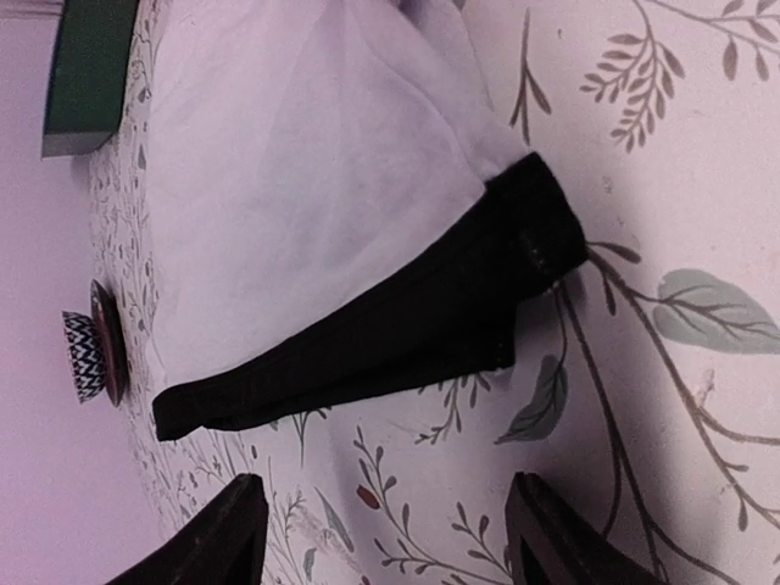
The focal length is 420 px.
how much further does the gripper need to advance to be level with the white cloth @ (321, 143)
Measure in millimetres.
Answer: 66 mm
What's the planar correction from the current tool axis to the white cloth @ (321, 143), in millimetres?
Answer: 21 mm left and 75 mm up
